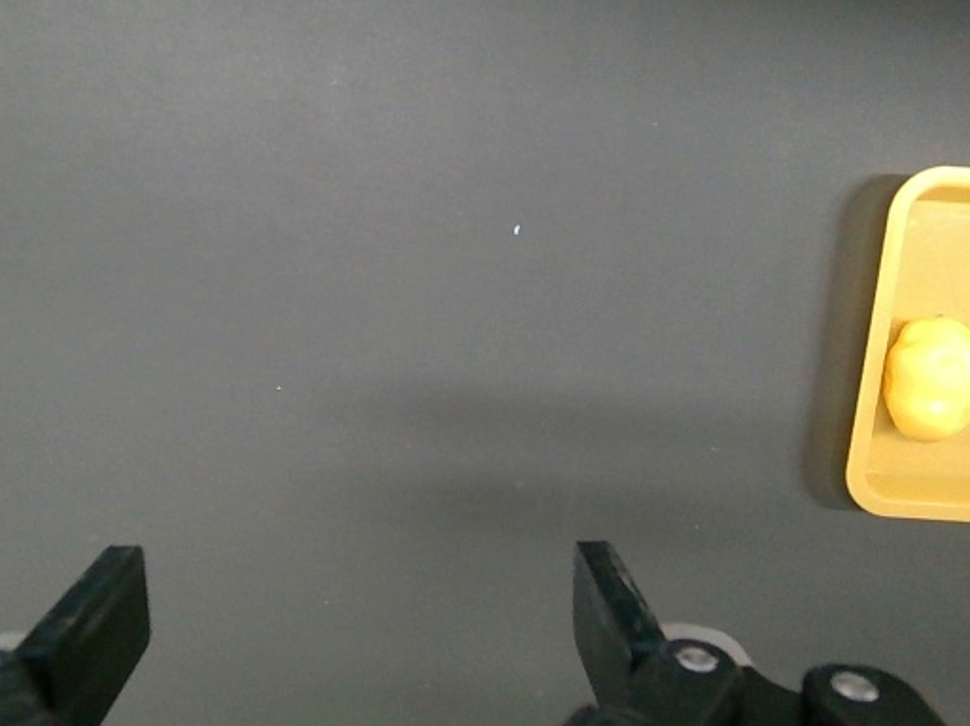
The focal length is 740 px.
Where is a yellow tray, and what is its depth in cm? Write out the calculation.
Location: (946, 225)
Opposite edges: (927, 171), (927, 517)
Apparent span = 517 − 171 = 346 px
Actual span ≈ 26.3 cm
Depth = focal length × actual span ÷ apparent span = 740 × 26.3 ÷ 346 = 56.2 cm
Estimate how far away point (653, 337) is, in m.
0.558
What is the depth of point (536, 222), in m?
0.546
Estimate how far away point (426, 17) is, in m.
0.525
